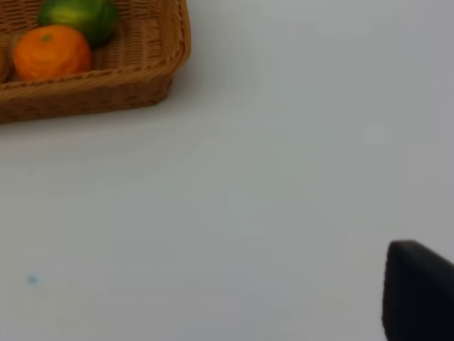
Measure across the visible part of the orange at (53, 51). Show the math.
Physical size ~ 7.3 cm
Edge pixels: (13, 58), (89, 45)
Size in the image = sqrt((89 - 13)**2 + (58 - 45)**2) = 77 px
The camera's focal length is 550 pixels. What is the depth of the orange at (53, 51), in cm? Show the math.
Depth = focal length * physical size / size in the image = 550 * 7.3 / 77 = 52.1 cm
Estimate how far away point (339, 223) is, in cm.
43.3
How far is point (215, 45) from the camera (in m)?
0.601
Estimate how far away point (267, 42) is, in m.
0.592
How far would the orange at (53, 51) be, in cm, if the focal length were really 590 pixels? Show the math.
Depth = focal length * physical size / size in the image = 590 * 7.3 / 77 = 55.9 cm
